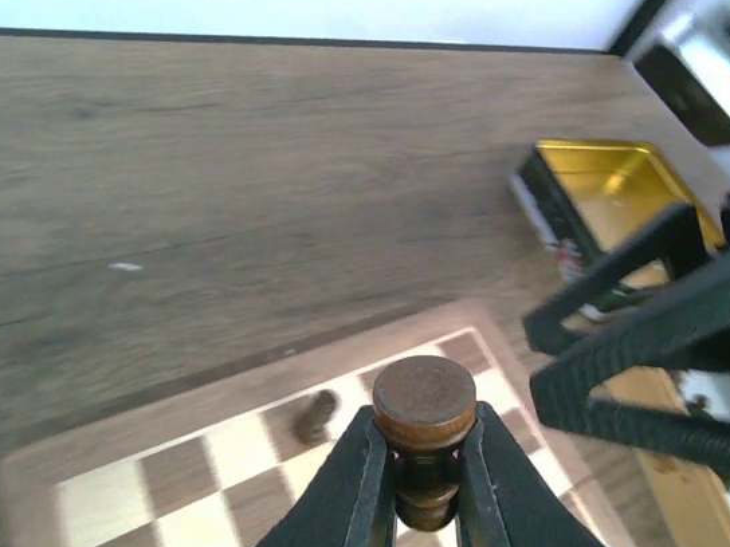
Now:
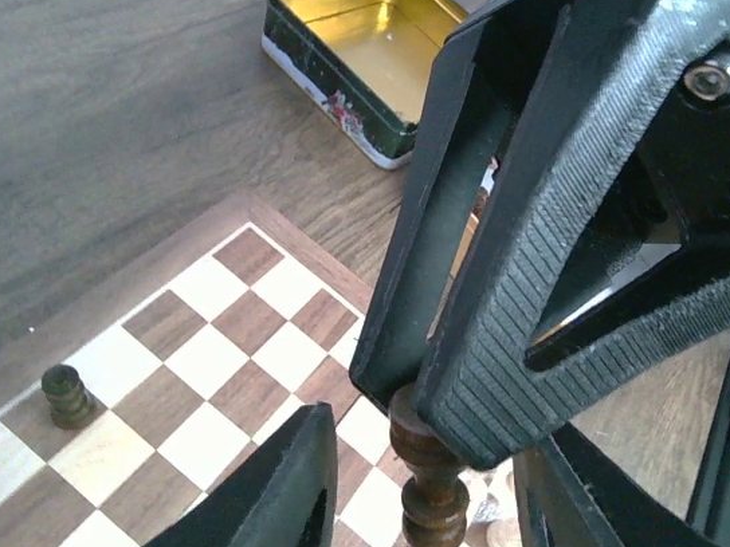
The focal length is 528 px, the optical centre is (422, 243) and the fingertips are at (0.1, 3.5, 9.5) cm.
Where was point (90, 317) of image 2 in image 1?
[338, 359]
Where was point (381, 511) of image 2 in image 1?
out of view
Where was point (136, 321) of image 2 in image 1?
[369, 375]
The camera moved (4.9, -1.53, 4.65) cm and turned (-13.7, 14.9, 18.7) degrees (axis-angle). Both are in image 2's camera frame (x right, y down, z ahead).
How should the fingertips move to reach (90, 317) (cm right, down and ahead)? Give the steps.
Match in image 1: (338, 359)
Lens distortion: small
Without the rotation = (338, 359) rotated by (13.7, -14.9, -18.7) degrees = (219, 280)
Disparity in x = 219 - 90 = 129 px
Pixels from centre = 219 - 422 = -203 px
Depth = (focal length * move right - pixels from centre * move ahead) / disparity = (528 * 4.9 - (-203) * 4.65) / 129 = (2587.2 - (-943.95)) / 129 = 3531.15 / 129 = 27.4 cm
Right of the camera ~ -17.5 cm
Down from the camera ~ 3.9 cm
Offset = (right, down, depth) - fingertips = (-17.5, 3.9, 27.4) - (0.1, 3.5, 9.5) = (-17.6, 0.4, 17.9) cm
If I closed now, would that point be between the fingertips? no
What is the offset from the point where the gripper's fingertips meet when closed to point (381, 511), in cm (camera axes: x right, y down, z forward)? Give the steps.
Match in image 1: out of view, so can't triangulate
Depth by eye ~ 26.6 cm
Right of the camera ~ -2.1 cm
Down from the camera ~ 13.7 cm
Offset = (right, down, depth) - fingertips = (-2.1, 13.7, 26.6) - (0.1, 3.5, 9.5) = (-2.2, 10.2, 17.1) cm
If I closed now, would that point be between the fingertips? no
